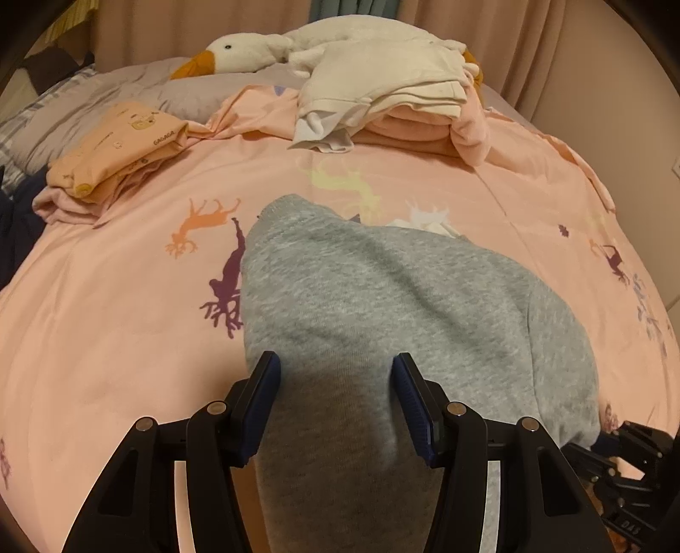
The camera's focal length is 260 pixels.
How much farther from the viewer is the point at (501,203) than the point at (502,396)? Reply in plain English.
I'd say 17.7 cm.

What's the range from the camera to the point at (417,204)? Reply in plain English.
Roughly 26.0 cm.

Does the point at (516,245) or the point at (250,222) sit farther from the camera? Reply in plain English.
The point at (516,245) lies farther out.

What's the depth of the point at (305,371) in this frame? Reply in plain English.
Around 11.0 cm.

